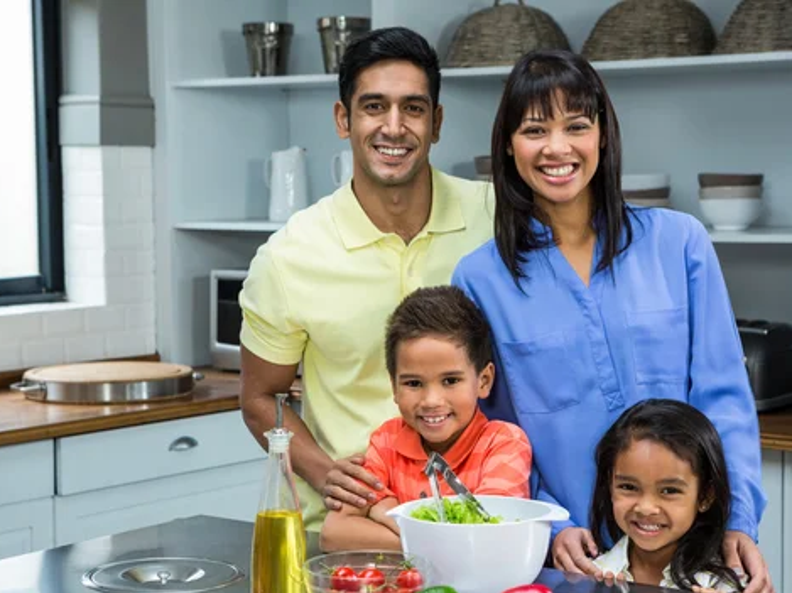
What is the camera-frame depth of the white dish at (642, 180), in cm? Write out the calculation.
Opposite edges: (621, 182), (669, 180)
Real size across the view ≈ 12.9 cm
Apparent size = √((669 − 621)² + (182 − 180)²) = 48 px
Focal length ≈ 1510 px
Distance = focal length × real size / apparent size = 1510 × 12.9 / 48 = 405.8 cm
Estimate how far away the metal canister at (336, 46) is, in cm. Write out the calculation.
Opposite edges: (336, 16), (336, 73)
Real size across the view ≈ 17.2 cm
Apparent size = 73 − 16 = 57 px
Distance = focal length × real size / apparent size = 1510 × 17.2 / 57 = 455.6 cm
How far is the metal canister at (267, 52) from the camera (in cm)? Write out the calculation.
Opposite edges: (267, 21), (267, 76)
Real size across the view ≈ 17.4 cm
Apparent size = 76 − 21 = 55 px
Distance = focal length × real size / apparent size = 1510 × 17.4 / 55 = 477.7 cm
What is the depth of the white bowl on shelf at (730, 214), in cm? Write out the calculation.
Opposite edges: (701, 212), (760, 211)
Real size across the view ≈ 15.4 cm
Apparent size = √((760 − 701)² + (212 − 211)²) = 59 px
Distance = focal length × real size / apparent size = 1510 × 15.4 / 59 = 394.1 cm
